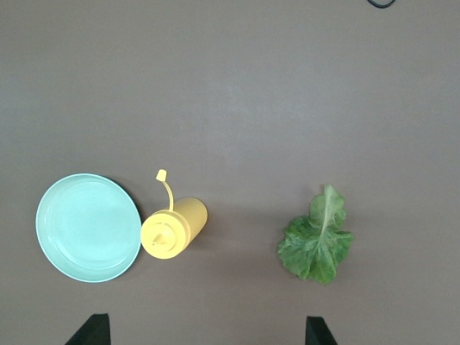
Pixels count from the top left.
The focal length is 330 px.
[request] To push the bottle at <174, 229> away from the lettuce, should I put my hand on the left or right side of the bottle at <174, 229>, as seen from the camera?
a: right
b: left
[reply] a
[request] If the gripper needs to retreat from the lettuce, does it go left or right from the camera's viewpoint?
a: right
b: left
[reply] b
